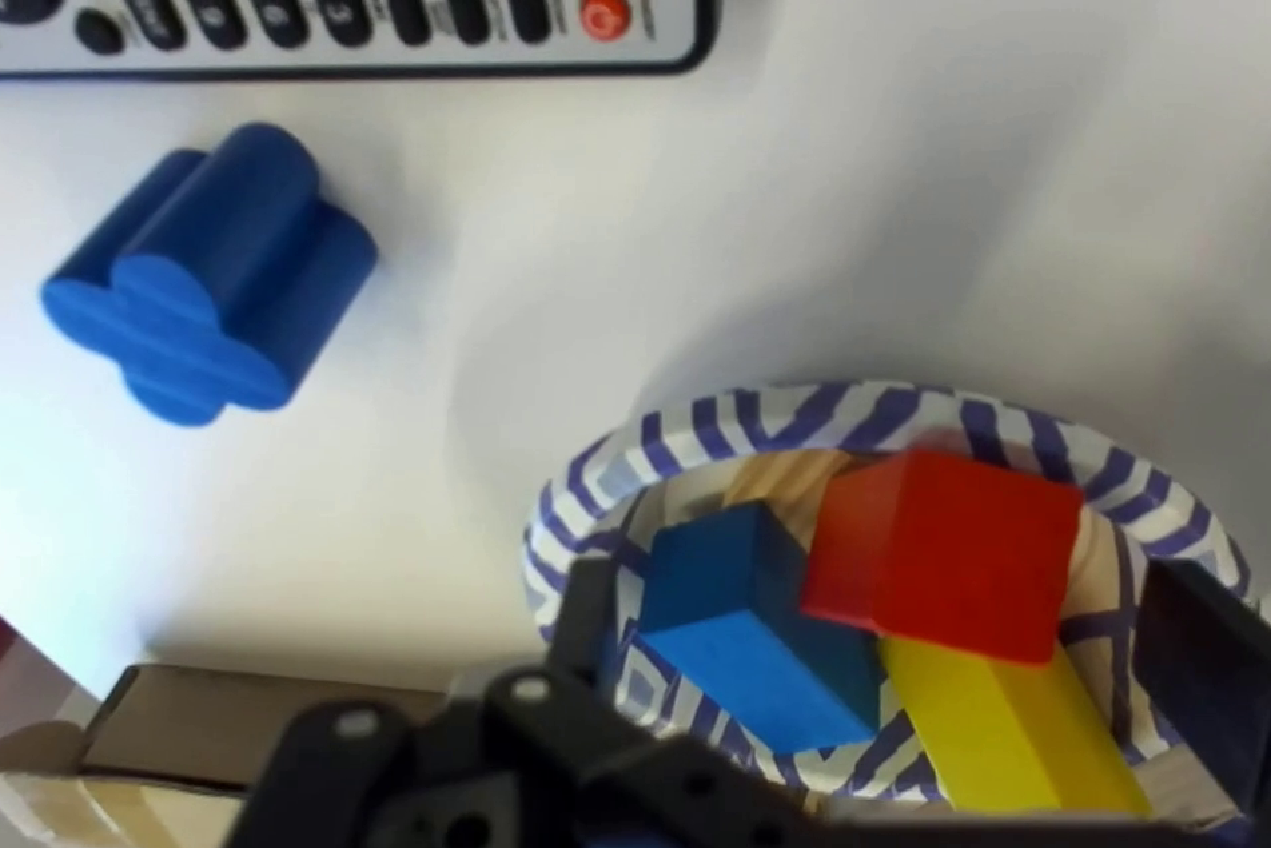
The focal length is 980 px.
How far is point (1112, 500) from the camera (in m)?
0.150
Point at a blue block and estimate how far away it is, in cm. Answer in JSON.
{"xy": [761, 643], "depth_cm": 19.5}
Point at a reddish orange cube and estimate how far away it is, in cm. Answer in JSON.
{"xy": [949, 554], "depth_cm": 13.7}
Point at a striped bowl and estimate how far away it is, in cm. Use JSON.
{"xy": [829, 415], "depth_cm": 14.8}
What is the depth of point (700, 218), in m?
0.176
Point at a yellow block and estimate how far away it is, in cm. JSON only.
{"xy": [1004, 736], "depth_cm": 20.3}
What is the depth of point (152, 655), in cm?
35.6
